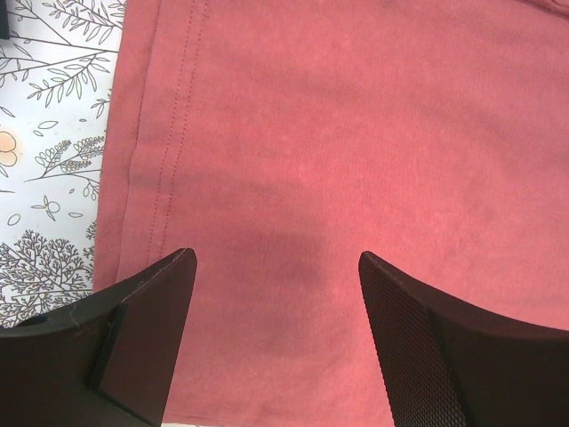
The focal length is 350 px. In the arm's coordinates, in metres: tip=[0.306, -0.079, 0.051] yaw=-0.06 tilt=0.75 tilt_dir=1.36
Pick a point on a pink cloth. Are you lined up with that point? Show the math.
Pink cloth: pixel (291, 137)
Going straight down, the gripper lands at: (265, 241)
Gap right in the image ≈ 0.013 m
Gap up in the image ≈ 0.054 m
Image right, in the arm's axes = (cos(yaw), sin(yaw)) = (cos(-0.06), sin(-0.06)) = (0.998, -0.060)
Image up, in the arm's axes = (-sin(yaw), cos(yaw)) = (0.060, 0.998)
Move = gap right · image right + gap up · image up = 0.013 · (0.998, -0.060) + 0.054 · (0.060, 0.998) = (0.016, 0.053) m
Goal = tip + move = (0.306, -0.079) + (0.016, 0.053) = (0.322, -0.026) m
Distance to move = √(0.016² + 0.053²) = 0.055 m
Lined up (within 0.02 m)? 0.055 ≥ 0.02, so no
